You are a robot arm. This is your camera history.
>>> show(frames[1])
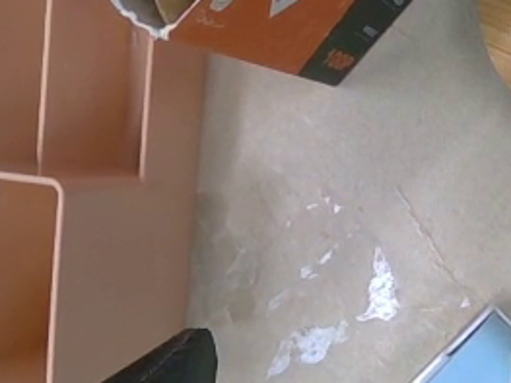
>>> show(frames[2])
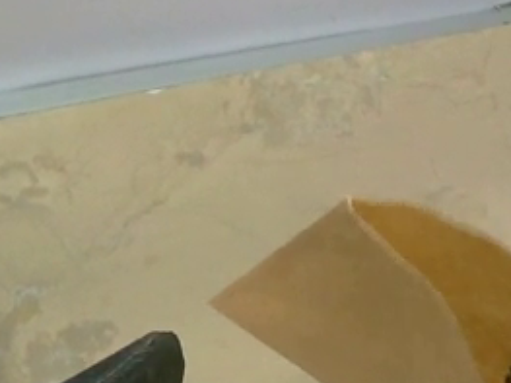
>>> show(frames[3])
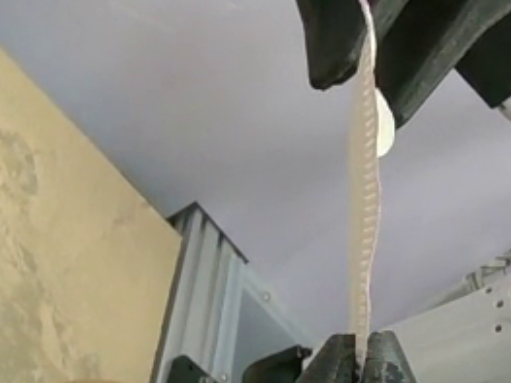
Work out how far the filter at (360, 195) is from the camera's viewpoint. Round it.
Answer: 13 cm
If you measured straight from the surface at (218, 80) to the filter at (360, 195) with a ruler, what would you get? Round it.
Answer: 64 cm
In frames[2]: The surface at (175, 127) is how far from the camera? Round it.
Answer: 64 cm
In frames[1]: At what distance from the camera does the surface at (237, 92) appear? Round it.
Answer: 33 cm
